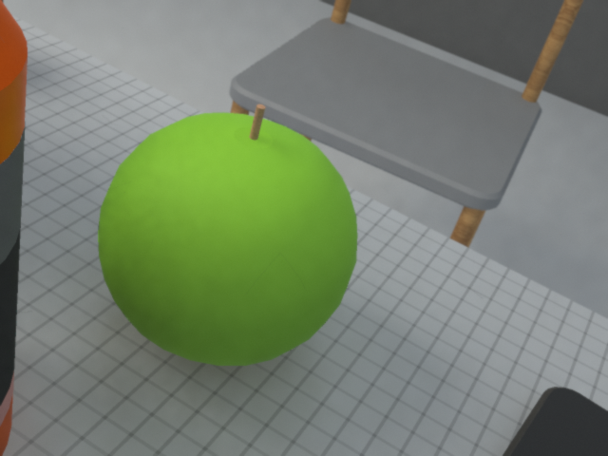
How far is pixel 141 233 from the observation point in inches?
8.42

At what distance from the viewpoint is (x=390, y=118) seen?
3.996 ft

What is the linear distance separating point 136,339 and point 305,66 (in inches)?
42.67

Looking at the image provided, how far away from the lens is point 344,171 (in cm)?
196.8

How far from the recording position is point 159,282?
21.3 centimetres

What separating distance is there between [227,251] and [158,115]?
0.18 meters

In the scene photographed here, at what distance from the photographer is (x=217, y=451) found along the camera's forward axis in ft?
0.75

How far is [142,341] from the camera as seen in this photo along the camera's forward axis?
0.835 feet

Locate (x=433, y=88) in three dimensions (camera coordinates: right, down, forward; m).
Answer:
(0.220, -0.236, 1.347)

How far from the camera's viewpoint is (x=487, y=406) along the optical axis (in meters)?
0.27

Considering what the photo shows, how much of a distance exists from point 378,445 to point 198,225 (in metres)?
0.09

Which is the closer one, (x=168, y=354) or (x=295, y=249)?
(x=295, y=249)

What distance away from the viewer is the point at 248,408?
243 mm

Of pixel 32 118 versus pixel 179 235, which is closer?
pixel 179 235

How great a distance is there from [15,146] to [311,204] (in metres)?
0.09

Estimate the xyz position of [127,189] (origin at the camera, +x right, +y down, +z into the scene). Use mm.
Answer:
(-49, -11, 221)

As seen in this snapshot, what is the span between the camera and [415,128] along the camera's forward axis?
3.970 feet

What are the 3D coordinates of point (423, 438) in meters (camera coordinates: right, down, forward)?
(0.038, 0.066, 0.250)

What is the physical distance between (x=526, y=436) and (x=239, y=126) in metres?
0.13

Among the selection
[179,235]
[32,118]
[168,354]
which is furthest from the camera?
[32,118]

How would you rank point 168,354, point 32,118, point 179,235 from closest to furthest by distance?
1. point 179,235
2. point 168,354
3. point 32,118

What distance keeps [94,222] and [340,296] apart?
0.355 feet

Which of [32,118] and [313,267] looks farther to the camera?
[32,118]
